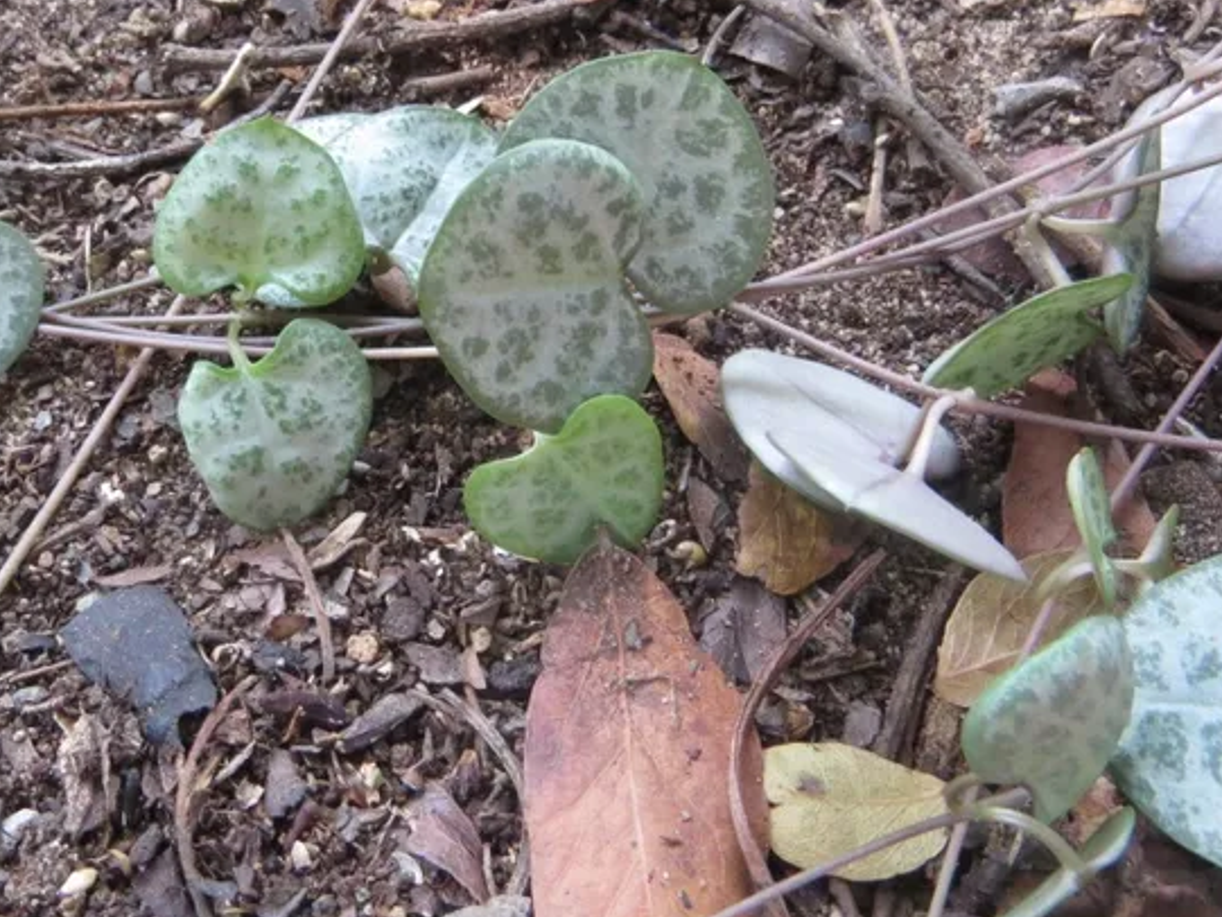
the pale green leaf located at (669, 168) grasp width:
0.021 meters
